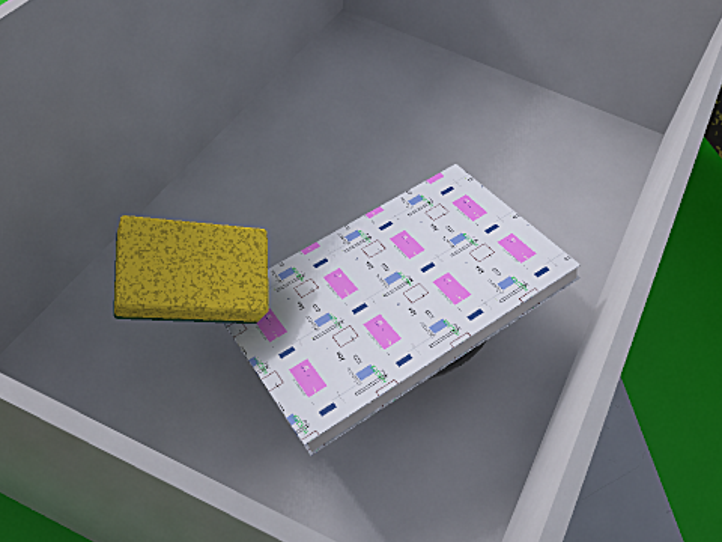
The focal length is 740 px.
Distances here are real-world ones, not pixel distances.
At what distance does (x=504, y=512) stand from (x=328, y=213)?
30.2cm

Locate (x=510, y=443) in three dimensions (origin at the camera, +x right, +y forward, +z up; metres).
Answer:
(0.111, 0.534, -0.128)

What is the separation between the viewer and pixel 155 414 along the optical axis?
0.542 metres

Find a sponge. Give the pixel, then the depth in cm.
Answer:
(190, 271), 49.4 cm

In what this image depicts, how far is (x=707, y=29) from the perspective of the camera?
65.1 cm

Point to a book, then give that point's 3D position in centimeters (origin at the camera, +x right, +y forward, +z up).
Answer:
[396, 301], at (2.5, 51.6, -2.2)

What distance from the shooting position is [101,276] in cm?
61.4

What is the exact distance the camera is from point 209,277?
19.57 inches

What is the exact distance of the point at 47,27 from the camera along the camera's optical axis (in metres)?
0.486

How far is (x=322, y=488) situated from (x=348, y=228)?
0.196 metres

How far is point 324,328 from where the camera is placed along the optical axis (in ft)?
1.686

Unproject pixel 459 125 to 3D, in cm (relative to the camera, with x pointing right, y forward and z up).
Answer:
(10.0, 74.2, 14.6)

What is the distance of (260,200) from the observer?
0.669 metres

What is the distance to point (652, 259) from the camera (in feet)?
1.197

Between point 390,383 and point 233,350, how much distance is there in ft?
0.513
